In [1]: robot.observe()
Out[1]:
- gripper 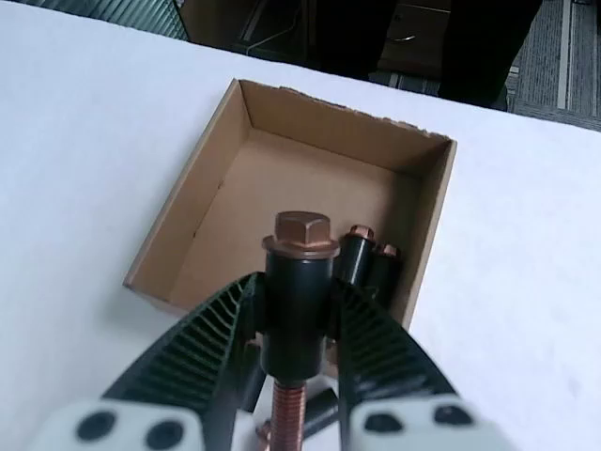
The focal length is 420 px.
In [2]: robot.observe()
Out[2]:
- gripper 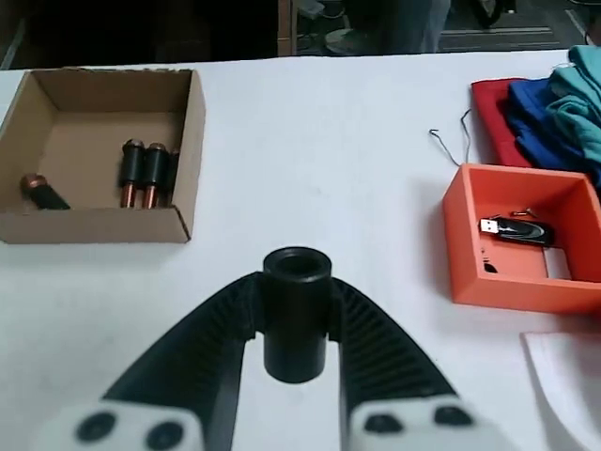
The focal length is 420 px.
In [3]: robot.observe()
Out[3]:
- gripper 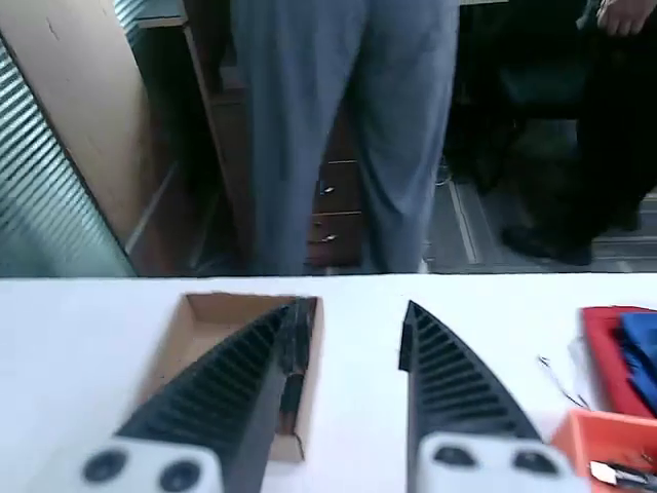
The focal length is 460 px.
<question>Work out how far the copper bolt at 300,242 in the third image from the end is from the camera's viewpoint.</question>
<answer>122 millimetres, roughly.</answer>
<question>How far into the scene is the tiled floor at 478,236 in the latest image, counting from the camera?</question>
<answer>About 1475 millimetres from the camera.</answer>
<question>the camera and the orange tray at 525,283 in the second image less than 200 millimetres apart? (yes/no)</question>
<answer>no</answer>
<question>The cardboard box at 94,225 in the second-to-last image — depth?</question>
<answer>320 millimetres, roughly.</answer>
